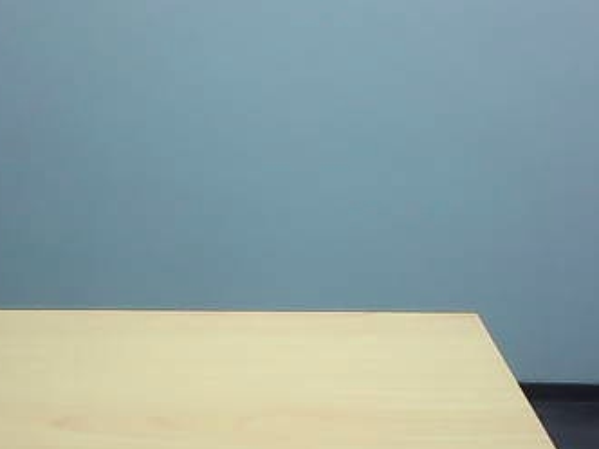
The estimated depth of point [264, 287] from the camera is 1.94 meters.
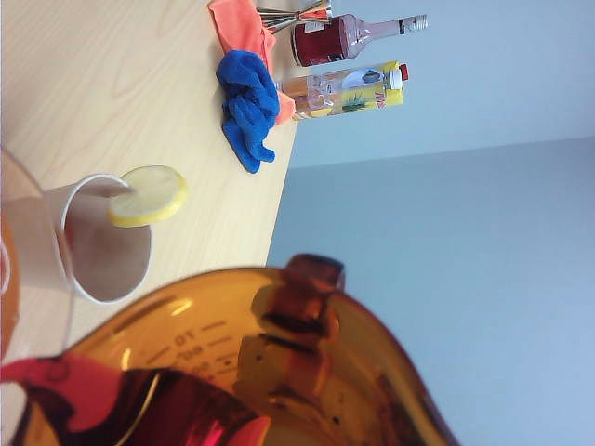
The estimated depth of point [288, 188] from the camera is 2.50 meters.
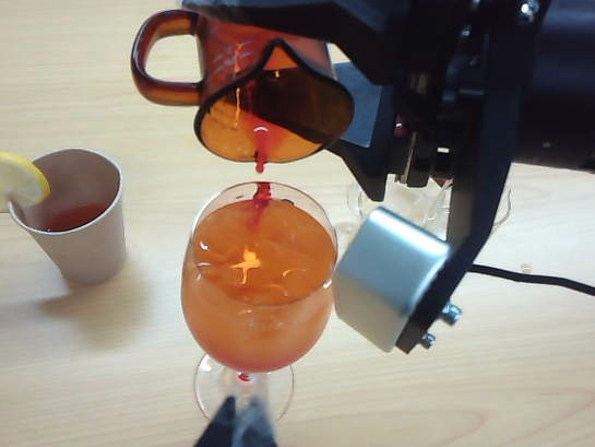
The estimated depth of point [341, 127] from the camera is 0.19 meters.
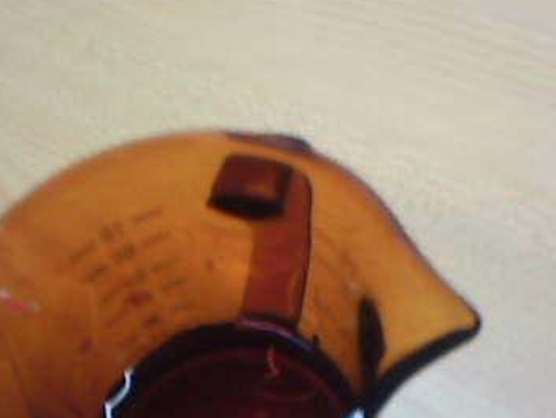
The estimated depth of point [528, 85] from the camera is 0.21 meters.
